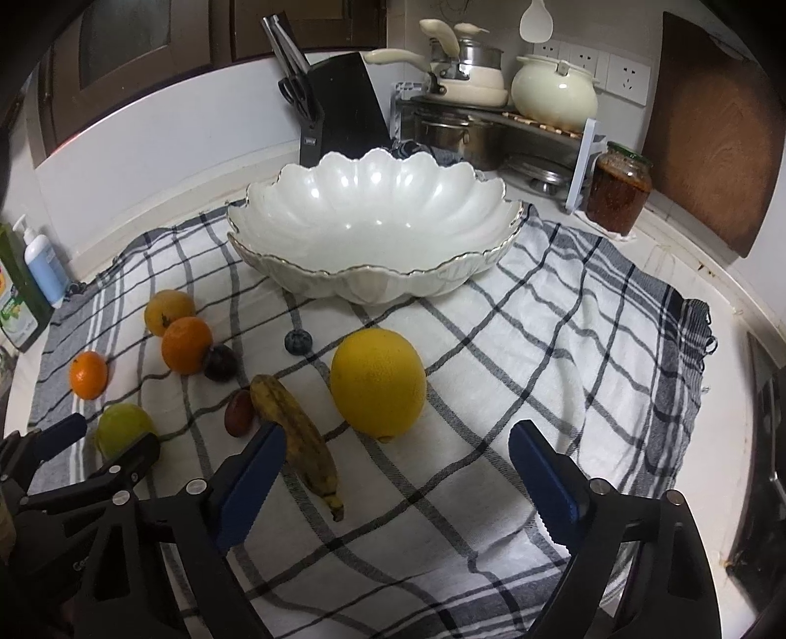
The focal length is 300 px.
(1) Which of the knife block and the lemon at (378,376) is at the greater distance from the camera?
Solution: knife block
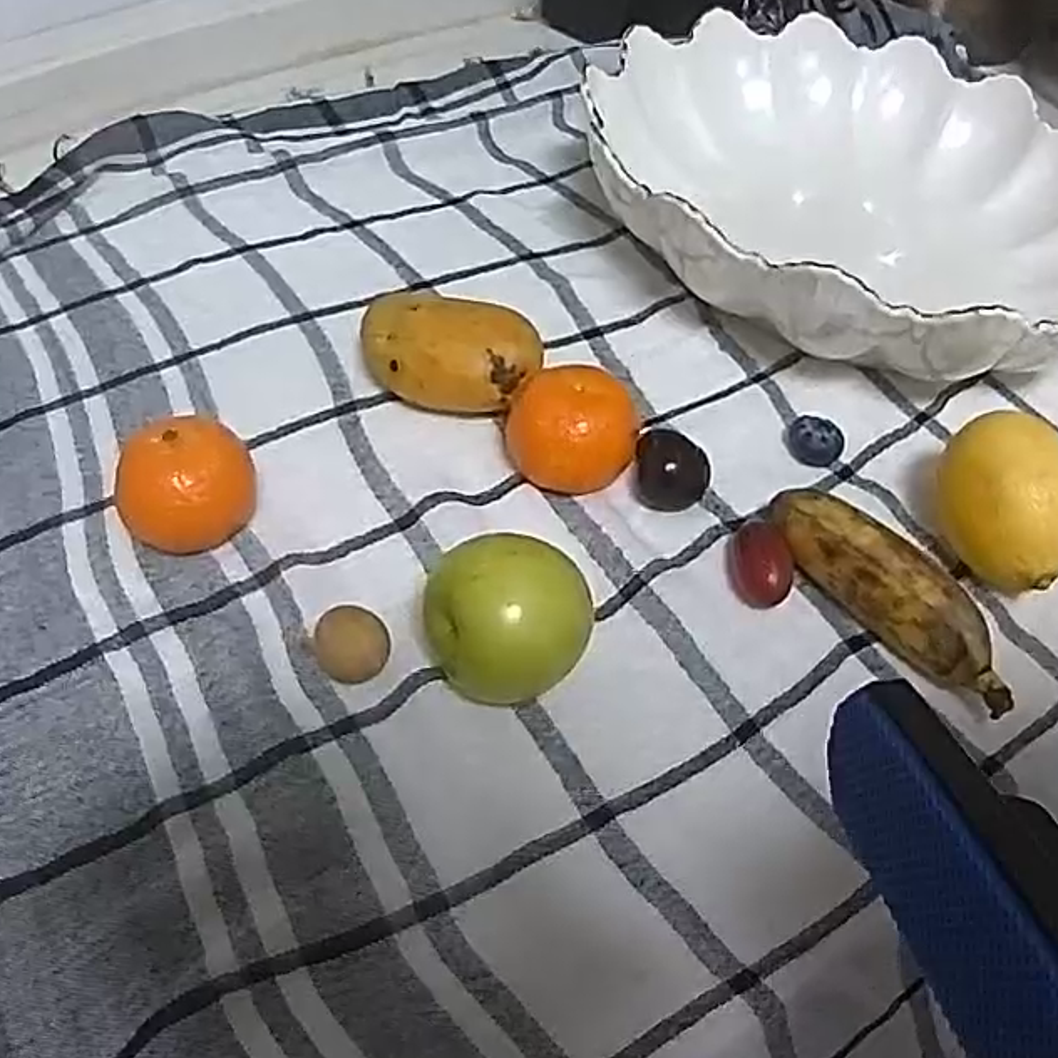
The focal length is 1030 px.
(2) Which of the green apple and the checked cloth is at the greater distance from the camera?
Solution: green apple
